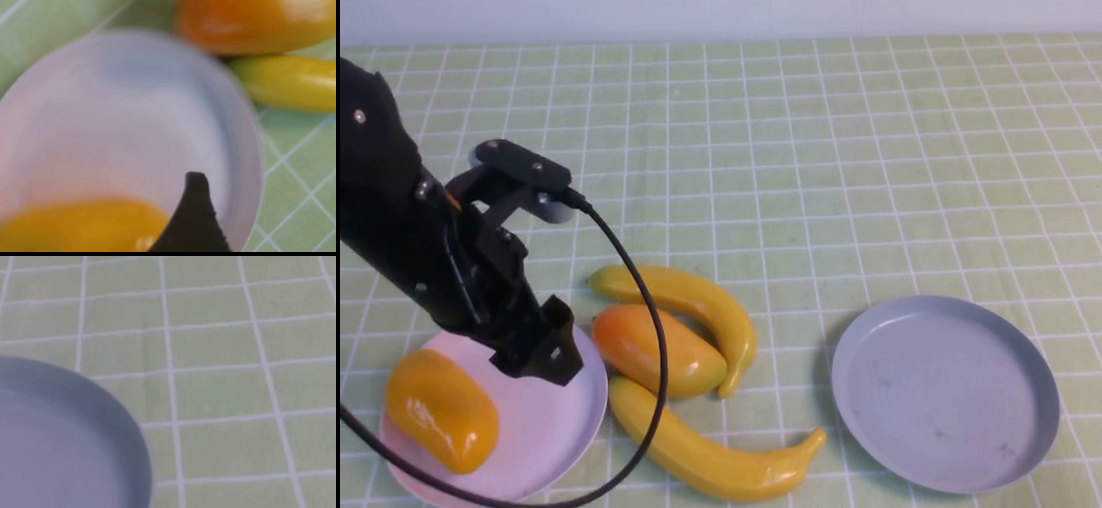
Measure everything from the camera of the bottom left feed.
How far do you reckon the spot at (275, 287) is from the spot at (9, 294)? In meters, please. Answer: 0.166 meters
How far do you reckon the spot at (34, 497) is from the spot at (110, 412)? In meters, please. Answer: 0.053 meters
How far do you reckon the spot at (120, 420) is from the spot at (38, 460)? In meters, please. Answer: 0.042 meters
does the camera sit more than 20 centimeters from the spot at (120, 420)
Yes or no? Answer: Yes
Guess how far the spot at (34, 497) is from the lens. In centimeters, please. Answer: 33.2 centimeters
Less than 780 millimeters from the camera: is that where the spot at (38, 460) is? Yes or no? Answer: Yes
